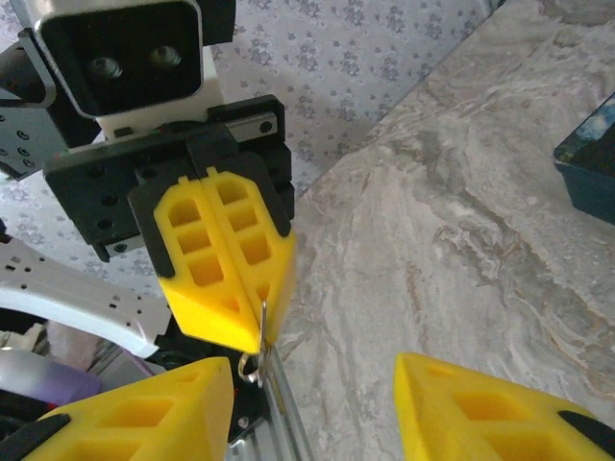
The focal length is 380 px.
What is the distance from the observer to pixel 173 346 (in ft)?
1.458

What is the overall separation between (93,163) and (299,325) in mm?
429

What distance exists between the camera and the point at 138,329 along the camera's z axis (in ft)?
1.416

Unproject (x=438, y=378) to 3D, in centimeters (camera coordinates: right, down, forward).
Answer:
(2.7, 3.0, 7.7)

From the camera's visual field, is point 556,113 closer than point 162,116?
No

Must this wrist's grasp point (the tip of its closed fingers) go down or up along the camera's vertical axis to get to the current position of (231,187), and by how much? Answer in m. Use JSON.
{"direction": "up", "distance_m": 0.052}

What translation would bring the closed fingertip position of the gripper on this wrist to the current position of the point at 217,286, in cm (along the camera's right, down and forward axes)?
(-3.2, -1.7, 3.3)

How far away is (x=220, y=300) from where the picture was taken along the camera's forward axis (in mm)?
125

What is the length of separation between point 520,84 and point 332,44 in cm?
32.9

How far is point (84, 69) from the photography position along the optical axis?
0.111m

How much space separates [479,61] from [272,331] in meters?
0.654

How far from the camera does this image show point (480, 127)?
529mm

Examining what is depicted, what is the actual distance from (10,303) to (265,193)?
387 millimetres

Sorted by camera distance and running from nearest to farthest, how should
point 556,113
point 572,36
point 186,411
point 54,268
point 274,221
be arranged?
point 186,411 → point 274,221 → point 54,268 → point 556,113 → point 572,36

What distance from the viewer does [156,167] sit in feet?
0.480

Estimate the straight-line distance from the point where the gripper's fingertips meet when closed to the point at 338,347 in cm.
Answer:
39.1

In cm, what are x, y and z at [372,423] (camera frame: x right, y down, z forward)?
(6.5, 19.8, 38.4)

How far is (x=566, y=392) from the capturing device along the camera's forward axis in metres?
0.298

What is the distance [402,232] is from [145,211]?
420 mm

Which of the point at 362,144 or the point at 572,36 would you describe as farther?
the point at 362,144

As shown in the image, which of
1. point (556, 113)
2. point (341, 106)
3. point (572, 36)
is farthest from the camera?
point (341, 106)

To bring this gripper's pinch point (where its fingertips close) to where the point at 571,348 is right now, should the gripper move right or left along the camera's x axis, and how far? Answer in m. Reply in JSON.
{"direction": "right", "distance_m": 0.220}

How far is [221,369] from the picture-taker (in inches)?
3.32

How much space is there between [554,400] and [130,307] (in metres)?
0.454

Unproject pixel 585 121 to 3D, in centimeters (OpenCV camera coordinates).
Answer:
(25.3, -10.0, 34.0)

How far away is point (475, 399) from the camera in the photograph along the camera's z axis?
0.072 meters

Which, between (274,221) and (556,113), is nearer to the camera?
(274,221)
